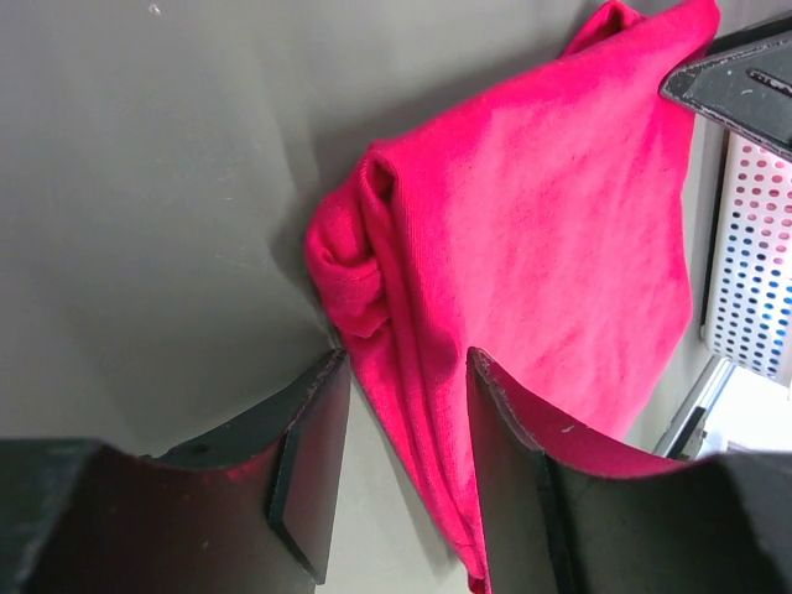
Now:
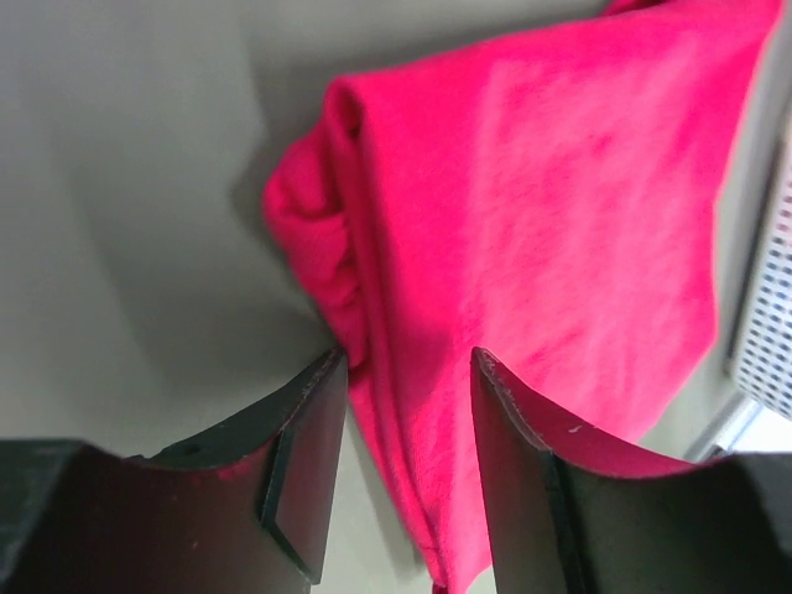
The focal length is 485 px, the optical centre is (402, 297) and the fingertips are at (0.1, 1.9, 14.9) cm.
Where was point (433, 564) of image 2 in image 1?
[470, 561]
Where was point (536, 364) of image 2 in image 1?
[543, 367]
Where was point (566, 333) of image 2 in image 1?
[566, 335]
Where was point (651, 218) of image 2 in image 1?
[628, 218]
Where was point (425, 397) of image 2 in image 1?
[452, 410]
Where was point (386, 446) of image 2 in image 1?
[420, 455]
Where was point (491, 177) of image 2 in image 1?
[496, 210]
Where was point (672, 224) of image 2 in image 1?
[646, 220]
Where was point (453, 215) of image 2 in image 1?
[468, 252]
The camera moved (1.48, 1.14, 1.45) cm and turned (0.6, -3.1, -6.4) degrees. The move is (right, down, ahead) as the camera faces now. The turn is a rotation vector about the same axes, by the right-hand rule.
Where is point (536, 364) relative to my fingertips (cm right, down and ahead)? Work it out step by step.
Match in image 1: (543, 367)
Lens distortion: small
Corrected for the turn = (543, 367) rotated by (-0.6, 3.1, 6.4) degrees = (563, 390)
Disparity in x = 563 - 536 = 27 px
Pixels from centre = 563 - 402 = 161 px
Depth = (focal length * move right - pixels from centre * move ahead) / disparity = (485 * 1.48 - 161 * 1.45) / 27 = (717.8 - 233.45) / 27 = 484.35 / 27 = 17.9 cm
Right of the camera = (x - centre x) * depth / focal length = (536 - 402) * 17.9 / 485 = 4.9 cm
Down from the camera = (y - centre y) * depth / focal length = (364 - 297) * 17.9 / 485 = 2.5 cm
Offset = (right, down, depth) - fingertips = (4.9, 2.5, 17.9) - (0.1, 1.9, 14.9) = (4.8, 0.6, 3.0) cm
Is that point where the fingertips would close? no
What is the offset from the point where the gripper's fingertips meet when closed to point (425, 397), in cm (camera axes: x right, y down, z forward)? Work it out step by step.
Match in image 1: (452, 410)
Lens distortion: small
Corrected for the turn = (452, 410) rotated by (-0.6, 3.1, 6.4) degrees = (465, 422)
Disparity in x = 465 - 425 = 40 px
Pixels from centre = 465 - 402 = 63 px
Depth = (focal length * move right - pixels from centre * move ahead) / disparity = (485 * 1.48 - 63 * 1.45) / 40 = (717.8 - 91.35) / 40 = 626.45 / 40 = 15.7 cm
Right of the camera = (x - centre x) * depth / focal length = (425 - 402) * 15.7 / 485 = 0.7 cm
Down from the camera = (y - centre y) * depth / focal length = (397 - 297) * 15.7 / 485 = 3.2 cm
Offset = (right, down, depth) - fingertips = (0.7, 3.2, 15.7) - (0.1, 1.9, 14.9) = (0.6, 1.3, 0.8) cm
Is that point where the fingertips would close? maybe
